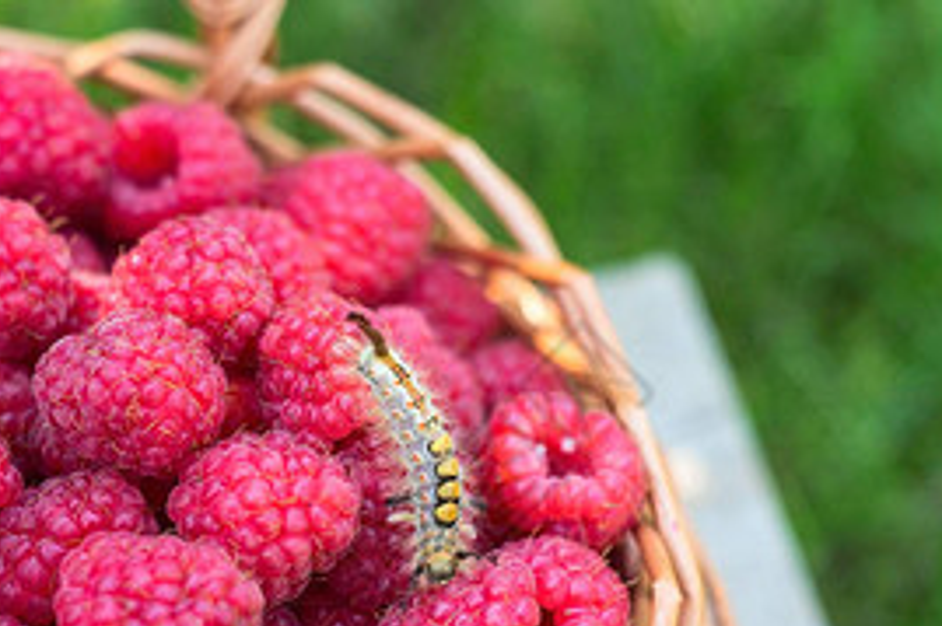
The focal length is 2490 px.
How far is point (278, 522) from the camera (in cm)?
24.0
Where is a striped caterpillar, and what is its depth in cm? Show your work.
Pixel: (418, 456)
Edge pixels: (369, 319), (453, 575)
Size in pixels = √((453 − 369)² + (575 − 319)²) = 269 px
Actual size ≈ 2.7 cm
Distance = focal length × actual size / size in pixels = 2490 × 2.7 / 269 = 25.0 cm
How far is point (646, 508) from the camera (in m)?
0.271
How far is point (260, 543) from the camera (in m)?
0.240
